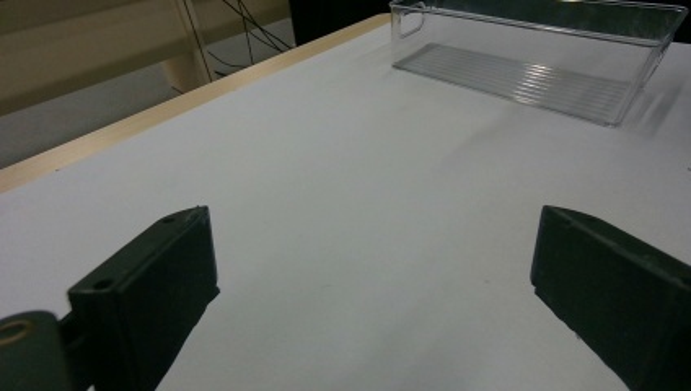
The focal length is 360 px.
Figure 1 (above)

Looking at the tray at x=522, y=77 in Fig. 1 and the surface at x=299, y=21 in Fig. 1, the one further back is the surface at x=299, y=21 in Fig. 1.
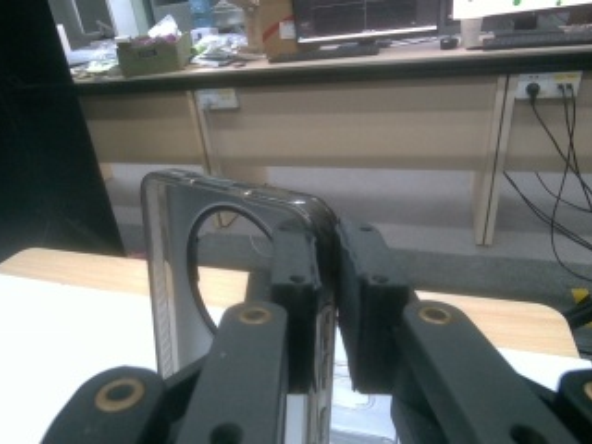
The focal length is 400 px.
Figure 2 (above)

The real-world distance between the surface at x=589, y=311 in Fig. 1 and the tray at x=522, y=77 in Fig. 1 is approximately 36 cm.
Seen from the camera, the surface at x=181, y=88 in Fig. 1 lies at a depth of 203 cm.
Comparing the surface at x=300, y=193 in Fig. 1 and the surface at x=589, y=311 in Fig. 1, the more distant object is the surface at x=300, y=193 in Fig. 1.
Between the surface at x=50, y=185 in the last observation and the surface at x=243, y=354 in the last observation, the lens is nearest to the surface at x=243, y=354 in the last observation.
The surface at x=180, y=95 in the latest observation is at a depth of 170 cm.
